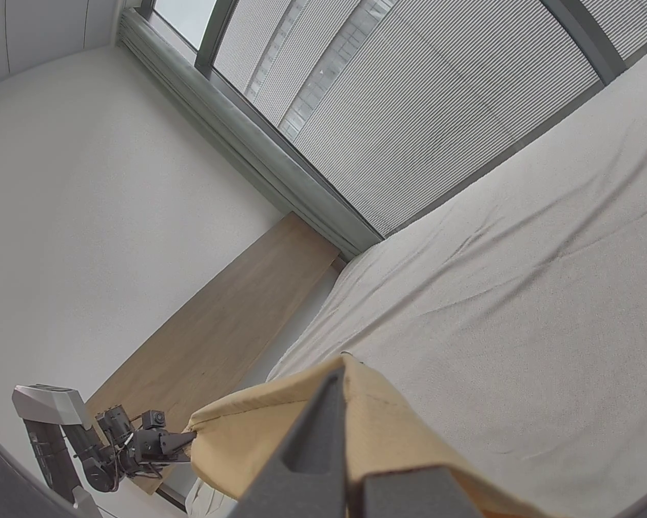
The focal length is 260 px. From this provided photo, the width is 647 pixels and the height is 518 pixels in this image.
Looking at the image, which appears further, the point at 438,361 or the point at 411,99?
the point at 411,99

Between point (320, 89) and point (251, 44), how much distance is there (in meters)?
0.521

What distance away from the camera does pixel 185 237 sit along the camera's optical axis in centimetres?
125.1

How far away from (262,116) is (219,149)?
338 millimetres

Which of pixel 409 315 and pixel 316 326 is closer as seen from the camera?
pixel 409 315

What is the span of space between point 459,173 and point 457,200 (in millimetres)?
242

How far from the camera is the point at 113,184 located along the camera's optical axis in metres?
1.131

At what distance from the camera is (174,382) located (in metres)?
0.937

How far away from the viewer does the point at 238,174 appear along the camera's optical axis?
1.573m

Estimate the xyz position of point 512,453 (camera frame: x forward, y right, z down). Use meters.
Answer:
(0.222, 0.207, 0.231)

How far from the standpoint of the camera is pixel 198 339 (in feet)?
3.471

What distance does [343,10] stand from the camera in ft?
2.855

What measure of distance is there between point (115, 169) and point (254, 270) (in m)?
0.924

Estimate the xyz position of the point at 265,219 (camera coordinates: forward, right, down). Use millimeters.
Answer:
(1551, -345, -229)

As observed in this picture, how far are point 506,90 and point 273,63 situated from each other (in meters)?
1.166

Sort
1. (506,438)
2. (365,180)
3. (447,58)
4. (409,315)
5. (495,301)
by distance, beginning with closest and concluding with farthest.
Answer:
(506,438)
(495,301)
(409,315)
(447,58)
(365,180)

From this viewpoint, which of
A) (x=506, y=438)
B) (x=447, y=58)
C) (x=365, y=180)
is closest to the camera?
(x=506, y=438)

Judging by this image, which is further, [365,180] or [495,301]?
[365,180]

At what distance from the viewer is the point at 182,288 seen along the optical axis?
1144 millimetres

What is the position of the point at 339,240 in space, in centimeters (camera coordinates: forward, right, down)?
(153.3, 9.4, -10.9)

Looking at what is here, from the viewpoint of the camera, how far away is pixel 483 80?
0.796 m

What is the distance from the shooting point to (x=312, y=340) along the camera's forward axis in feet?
3.406

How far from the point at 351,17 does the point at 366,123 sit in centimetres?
50.9
